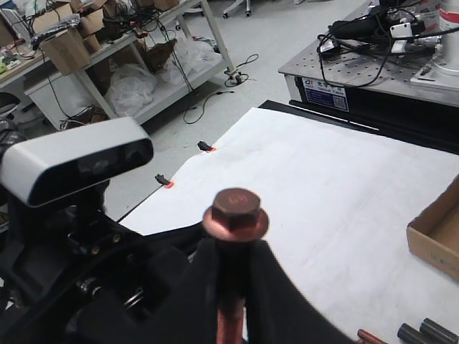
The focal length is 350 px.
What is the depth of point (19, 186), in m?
0.143
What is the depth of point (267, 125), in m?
0.783
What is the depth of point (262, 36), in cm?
282.1
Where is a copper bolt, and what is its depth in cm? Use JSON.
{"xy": [234, 220], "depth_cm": 9.7}
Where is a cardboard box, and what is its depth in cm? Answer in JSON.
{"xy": [66, 49], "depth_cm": 179.7}
